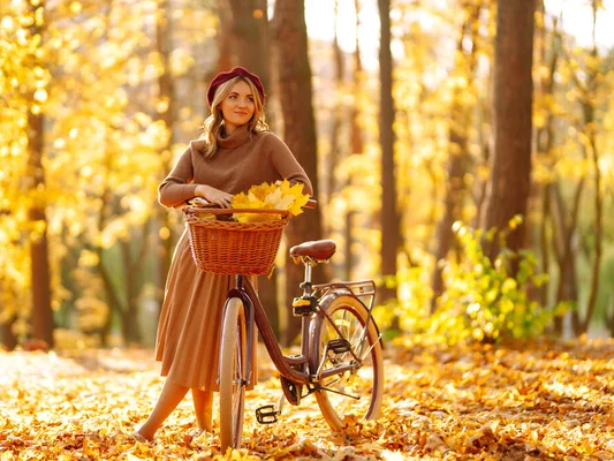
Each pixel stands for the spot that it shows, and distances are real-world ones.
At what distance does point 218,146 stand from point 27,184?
21.7m

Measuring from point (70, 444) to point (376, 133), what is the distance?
106 ft

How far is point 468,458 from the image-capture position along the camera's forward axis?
348 inches

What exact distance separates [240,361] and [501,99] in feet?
32.9

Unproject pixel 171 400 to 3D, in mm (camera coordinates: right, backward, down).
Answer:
(-773, -9566, 966)

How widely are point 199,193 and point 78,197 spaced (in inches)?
969

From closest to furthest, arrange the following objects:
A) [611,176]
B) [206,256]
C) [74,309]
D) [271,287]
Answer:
1. [206,256]
2. [271,287]
3. [611,176]
4. [74,309]

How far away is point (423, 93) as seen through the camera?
3852 centimetres

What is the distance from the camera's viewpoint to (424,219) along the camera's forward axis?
53.9 m

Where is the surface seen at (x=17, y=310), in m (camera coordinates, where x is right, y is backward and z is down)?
(-7.65, -44.52, 2.12)

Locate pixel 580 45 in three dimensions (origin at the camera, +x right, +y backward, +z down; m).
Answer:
(5.14, -31.67, -3.48)

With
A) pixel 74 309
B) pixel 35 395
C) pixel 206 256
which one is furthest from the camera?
pixel 74 309

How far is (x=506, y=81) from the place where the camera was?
1831cm

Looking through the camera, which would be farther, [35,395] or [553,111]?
[553,111]

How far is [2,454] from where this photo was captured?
29.3 feet

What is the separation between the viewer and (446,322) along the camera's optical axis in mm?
18308

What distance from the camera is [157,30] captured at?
131 feet

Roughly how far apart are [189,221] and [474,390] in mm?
5842

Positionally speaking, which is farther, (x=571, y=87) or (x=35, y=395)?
(x=571, y=87)

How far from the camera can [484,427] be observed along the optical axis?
9518mm

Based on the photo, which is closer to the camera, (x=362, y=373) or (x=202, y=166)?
(x=202, y=166)

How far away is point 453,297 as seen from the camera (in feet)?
60.1

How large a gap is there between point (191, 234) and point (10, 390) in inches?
333
